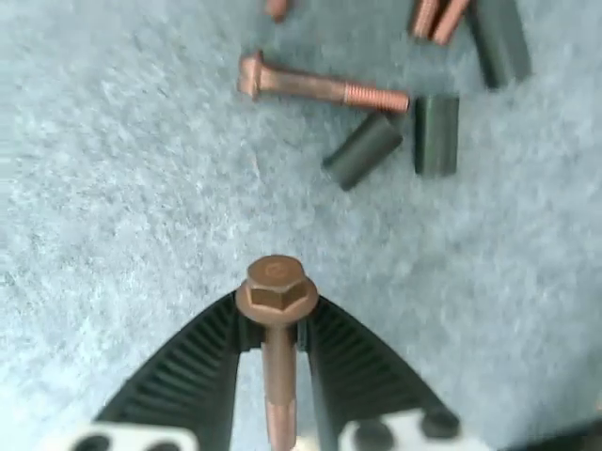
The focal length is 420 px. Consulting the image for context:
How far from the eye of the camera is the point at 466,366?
232 mm

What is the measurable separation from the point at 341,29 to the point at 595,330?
7.96 inches

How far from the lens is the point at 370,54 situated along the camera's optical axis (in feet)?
0.61

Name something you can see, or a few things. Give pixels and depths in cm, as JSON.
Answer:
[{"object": "copper bolt", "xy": [276, 292], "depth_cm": 11.0}]

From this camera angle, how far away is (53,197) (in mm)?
204

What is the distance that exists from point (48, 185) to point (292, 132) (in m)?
0.12

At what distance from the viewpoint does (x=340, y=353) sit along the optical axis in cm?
9.9

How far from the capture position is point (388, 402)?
8.3cm

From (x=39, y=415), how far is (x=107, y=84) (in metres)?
0.19

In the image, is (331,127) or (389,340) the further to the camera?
(389,340)

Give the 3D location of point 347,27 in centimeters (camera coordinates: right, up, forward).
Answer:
(2.0, 8.4, 18.1)

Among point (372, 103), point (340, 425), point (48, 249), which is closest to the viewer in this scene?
point (340, 425)

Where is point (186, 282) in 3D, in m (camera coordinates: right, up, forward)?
(-0.058, -0.029, 0.217)

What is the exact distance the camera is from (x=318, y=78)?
17.9cm

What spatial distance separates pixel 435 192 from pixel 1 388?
25.7cm

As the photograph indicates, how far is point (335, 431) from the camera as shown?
79 millimetres

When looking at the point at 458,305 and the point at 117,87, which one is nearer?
the point at 117,87

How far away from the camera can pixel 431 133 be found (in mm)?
181
